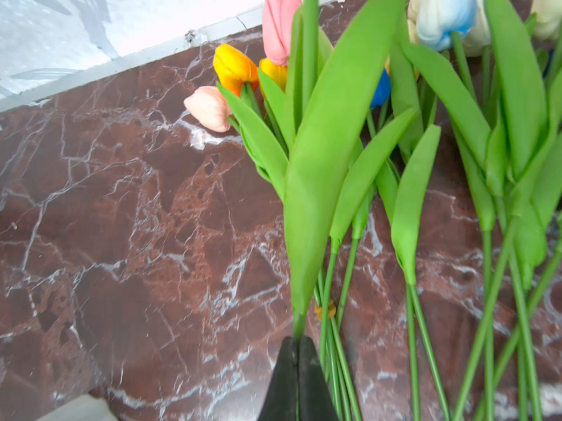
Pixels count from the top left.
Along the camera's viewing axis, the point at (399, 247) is 6.8 in out.
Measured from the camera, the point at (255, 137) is 7.2 in away.
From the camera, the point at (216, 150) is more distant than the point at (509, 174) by 4.1 in.
